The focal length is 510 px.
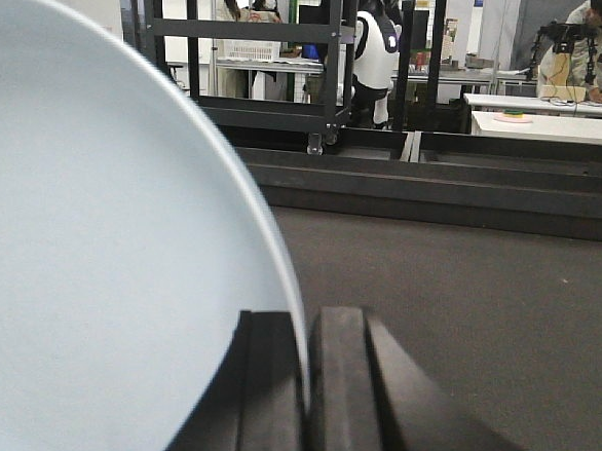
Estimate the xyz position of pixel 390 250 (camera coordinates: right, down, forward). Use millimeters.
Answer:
(149, 41, 845)

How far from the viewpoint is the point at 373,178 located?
3.117 ft

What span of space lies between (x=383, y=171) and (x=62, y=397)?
42.25 inches

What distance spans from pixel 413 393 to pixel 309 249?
763 mm

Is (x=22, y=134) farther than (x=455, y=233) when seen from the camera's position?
No

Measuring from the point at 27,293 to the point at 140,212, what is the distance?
4.4cm

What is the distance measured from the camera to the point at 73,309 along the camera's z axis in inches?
6.13

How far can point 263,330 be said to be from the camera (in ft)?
0.32

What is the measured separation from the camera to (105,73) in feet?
0.42

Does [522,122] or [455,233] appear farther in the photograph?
[522,122]

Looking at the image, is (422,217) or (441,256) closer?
(441,256)

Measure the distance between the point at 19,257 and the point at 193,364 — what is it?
0.207 ft

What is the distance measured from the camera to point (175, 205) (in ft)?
0.47

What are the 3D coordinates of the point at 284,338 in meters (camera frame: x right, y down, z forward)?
(-0.003, 0.021, 0.095)

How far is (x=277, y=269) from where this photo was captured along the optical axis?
110 millimetres

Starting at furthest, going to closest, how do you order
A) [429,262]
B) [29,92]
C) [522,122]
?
[522,122] → [429,262] → [29,92]

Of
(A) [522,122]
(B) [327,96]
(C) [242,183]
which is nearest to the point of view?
(C) [242,183]

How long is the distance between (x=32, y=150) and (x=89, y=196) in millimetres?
22

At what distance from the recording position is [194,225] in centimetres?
14.2

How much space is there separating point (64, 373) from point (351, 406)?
0.370 feet

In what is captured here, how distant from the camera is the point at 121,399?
0.501 feet

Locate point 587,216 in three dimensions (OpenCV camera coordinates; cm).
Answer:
(48.7, -1.6, 87.3)

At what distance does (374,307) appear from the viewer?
2.218 feet
